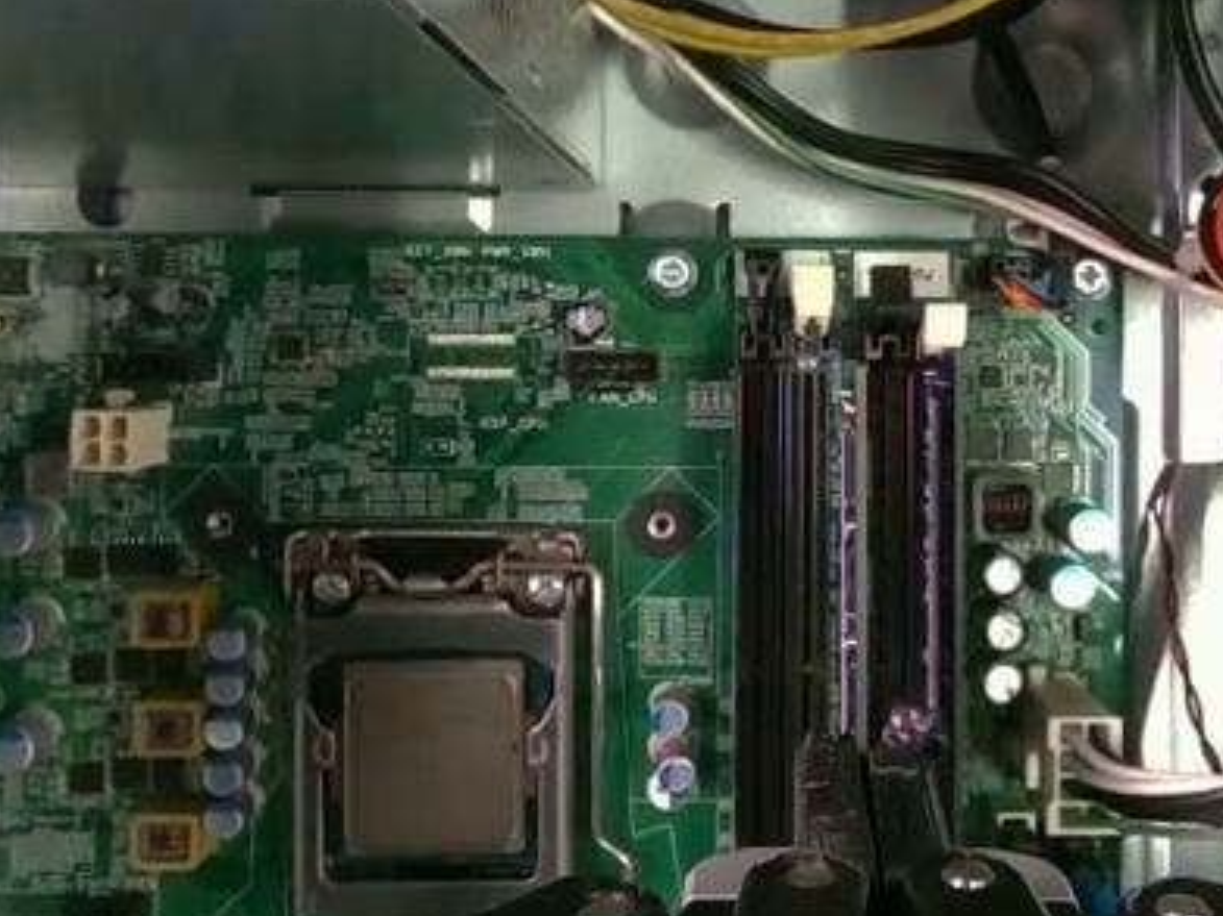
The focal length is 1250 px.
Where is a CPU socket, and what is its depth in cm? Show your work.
Location: (433, 689)
Endpoints: (295, 729), (573, 729)
Size in pixels = 573 - 295 = 278 px
Actual size: about 4.6 cm
Distance from the camera = focal length * actual size / size in pixels = 1250 * 4.6 / 278 = 20.7 cm
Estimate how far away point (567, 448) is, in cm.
21.3
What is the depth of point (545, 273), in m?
0.214
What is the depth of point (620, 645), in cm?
21.3
